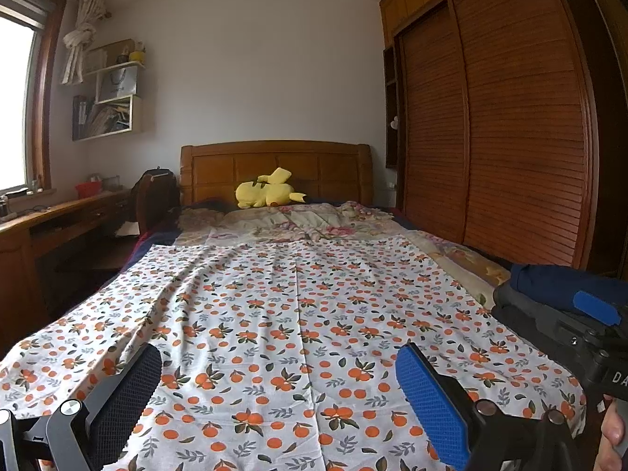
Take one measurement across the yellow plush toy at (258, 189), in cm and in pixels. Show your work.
Real span ≈ 37.4 cm
Opposite edges: (236, 193), (289, 185)
Span in the image = √((289 − 236)² + (193 − 185)²) = 54 px
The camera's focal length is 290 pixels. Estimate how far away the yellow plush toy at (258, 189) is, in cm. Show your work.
Distance = focal length × real span ÷ span in the image = 290 × 37.4 ÷ 54 = 200.9 cm
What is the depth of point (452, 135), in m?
1.197
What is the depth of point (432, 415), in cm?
8.1
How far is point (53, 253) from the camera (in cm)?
118.9
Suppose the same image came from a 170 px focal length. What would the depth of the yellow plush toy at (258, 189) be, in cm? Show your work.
Distance = focal length × real span ÷ span in the image = 170 × 37.4 ÷ 54 = 117.7 cm
